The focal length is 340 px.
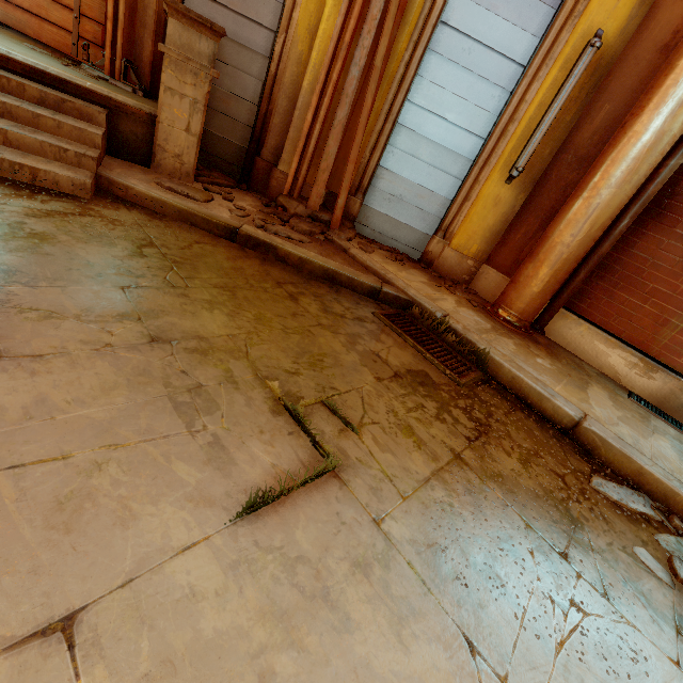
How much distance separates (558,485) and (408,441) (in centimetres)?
114

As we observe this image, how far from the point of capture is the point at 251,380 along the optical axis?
1909mm

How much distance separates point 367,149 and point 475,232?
1896mm

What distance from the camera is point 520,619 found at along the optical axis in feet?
4.58

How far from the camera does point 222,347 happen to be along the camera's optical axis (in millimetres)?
2043

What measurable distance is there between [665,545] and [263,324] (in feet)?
9.82

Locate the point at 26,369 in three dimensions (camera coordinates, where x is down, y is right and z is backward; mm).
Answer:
(117, -1309, -1418)

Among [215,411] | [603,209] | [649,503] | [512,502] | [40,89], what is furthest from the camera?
[603,209]

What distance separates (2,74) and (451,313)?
4.71m

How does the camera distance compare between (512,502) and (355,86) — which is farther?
(355,86)

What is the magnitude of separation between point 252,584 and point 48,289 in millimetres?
1837

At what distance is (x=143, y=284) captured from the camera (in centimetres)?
224

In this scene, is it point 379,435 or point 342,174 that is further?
point 342,174

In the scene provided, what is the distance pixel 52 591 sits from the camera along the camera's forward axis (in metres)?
0.92

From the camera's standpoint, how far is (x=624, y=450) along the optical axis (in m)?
2.65

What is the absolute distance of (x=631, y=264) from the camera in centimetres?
402

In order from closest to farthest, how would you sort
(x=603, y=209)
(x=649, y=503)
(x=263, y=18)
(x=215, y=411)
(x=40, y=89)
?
(x=215, y=411) → (x=649, y=503) → (x=40, y=89) → (x=603, y=209) → (x=263, y=18)

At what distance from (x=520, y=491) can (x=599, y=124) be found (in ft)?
14.6

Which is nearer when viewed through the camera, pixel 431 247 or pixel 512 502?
pixel 512 502

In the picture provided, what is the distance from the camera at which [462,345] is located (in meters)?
3.41

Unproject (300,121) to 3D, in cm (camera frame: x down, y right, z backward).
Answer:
(-277, -52, -429)

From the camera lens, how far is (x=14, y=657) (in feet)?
2.65

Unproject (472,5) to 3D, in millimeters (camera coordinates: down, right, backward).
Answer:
(-3906, 1522, -3975)
